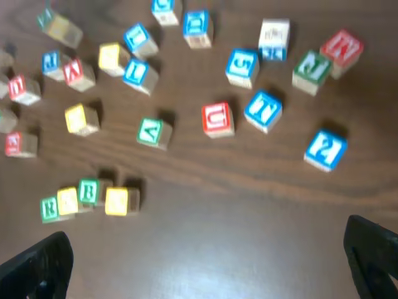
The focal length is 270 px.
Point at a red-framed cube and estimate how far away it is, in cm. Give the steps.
Location: (218, 118)
Opposite edges: (203, 122), (232, 118)
Apparent span = √((232 − 203)² + (122 − 118)²) = 29 px
Real span ≈ 3.3 cm
Depth = focal length × real span ÷ apparent span = 270 × 3.3 ÷ 29 = 30.7 cm
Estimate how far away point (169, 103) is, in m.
0.355
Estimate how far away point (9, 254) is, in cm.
39.8
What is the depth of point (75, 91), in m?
0.407
